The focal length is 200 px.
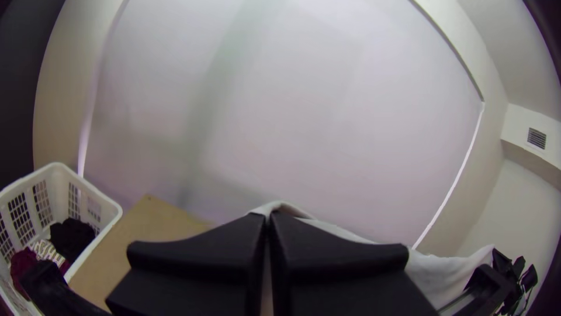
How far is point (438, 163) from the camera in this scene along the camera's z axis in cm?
77.4

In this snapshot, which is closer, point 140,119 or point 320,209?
point 140,119

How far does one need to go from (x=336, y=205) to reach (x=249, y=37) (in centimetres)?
73.8

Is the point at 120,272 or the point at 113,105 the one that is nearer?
the point at 120,272

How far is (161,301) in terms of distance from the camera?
0.031 meters

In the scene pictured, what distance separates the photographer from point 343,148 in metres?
0.735

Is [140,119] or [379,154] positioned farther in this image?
[379,154]

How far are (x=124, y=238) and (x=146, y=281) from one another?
58.0 centimetres

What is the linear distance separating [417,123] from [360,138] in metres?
0.321

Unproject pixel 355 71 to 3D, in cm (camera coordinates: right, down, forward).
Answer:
(32.4, -33.0, 63.5)

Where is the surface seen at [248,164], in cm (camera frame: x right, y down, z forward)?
(-6.8, 1.1, 74.6)

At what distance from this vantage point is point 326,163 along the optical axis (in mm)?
753

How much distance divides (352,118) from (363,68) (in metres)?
0.201

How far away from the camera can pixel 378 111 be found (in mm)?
686

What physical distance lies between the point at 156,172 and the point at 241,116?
16.08 inches

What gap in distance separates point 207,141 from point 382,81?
2.323ft

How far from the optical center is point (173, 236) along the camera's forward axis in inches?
21.87

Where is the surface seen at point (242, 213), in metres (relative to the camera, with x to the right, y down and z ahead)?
(-0.099, 0.213, 0.805)

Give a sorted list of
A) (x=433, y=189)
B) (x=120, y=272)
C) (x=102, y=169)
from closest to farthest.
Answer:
(x=120, y=272) < (x=102, y=169) < (x=433, y=189)

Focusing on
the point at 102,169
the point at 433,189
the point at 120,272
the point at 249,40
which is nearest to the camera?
the point at 120,272

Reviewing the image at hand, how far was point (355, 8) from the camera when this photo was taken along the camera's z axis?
54.1cm

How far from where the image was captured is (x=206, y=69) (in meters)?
0.615

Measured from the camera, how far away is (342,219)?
33.02 inches
